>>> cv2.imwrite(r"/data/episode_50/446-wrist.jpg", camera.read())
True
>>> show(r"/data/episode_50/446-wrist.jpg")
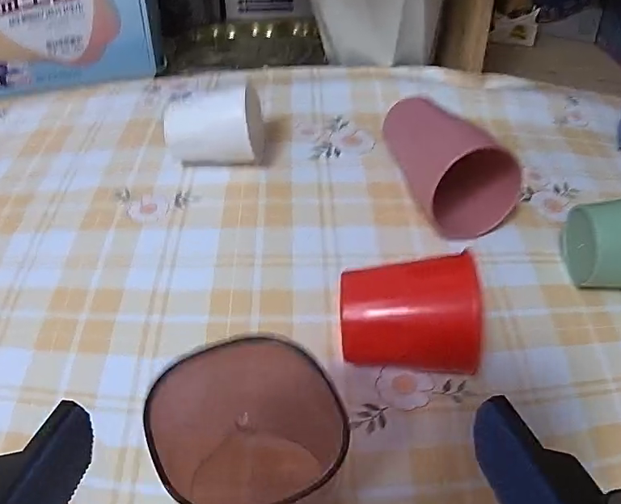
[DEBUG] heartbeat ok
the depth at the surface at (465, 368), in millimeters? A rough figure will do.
231 mm.
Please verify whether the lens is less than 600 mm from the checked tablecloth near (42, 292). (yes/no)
Yes.
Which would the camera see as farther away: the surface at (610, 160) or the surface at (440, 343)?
The surface at (610, 160).
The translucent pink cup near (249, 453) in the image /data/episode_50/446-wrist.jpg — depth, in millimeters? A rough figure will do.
224 mm.
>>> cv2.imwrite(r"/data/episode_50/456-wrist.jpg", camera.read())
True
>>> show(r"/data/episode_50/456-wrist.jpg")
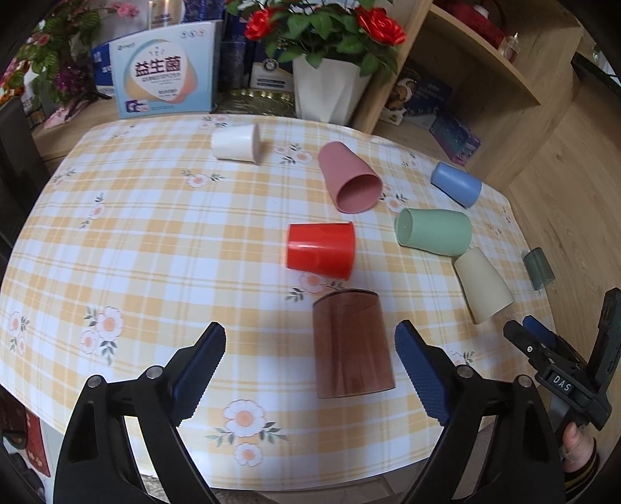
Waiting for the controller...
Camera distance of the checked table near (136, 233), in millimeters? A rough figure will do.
242 mm.
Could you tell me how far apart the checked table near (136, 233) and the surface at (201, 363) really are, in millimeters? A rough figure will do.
248 mm.
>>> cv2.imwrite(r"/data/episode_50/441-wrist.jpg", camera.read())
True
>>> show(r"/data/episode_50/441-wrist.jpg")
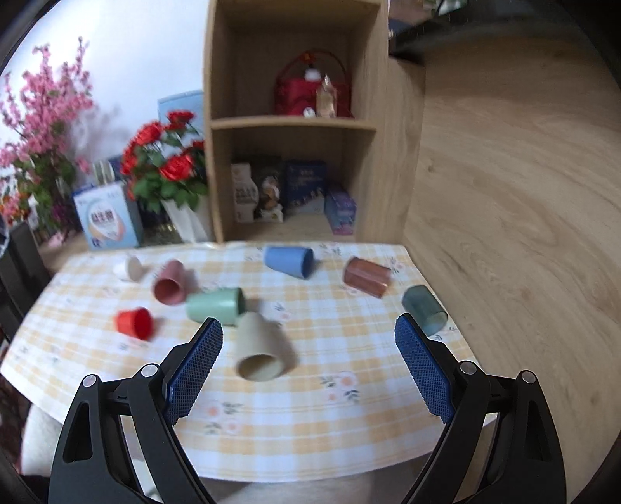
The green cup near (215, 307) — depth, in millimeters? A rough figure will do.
401 mm.
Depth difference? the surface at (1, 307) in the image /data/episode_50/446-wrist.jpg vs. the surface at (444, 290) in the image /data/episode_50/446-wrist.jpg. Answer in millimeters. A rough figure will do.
56 mm.
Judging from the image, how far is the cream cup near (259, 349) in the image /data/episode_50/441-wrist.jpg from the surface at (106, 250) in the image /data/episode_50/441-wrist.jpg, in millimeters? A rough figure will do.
823 mm.
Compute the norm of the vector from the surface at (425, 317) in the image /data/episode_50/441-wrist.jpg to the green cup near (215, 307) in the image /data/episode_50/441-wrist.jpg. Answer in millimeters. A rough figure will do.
380 mm.
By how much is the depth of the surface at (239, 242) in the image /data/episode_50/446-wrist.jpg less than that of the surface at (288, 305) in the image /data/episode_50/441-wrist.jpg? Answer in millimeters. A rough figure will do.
163 mm.
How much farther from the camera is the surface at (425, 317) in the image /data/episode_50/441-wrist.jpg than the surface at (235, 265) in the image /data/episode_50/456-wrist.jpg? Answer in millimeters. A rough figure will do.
140 mm.
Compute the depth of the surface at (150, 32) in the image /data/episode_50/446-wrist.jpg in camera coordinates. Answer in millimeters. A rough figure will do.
527 mm.
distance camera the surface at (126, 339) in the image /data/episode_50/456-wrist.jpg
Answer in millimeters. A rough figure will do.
181 mm.
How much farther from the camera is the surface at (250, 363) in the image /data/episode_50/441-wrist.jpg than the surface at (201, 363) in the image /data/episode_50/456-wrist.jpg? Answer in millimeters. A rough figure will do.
271 mm.
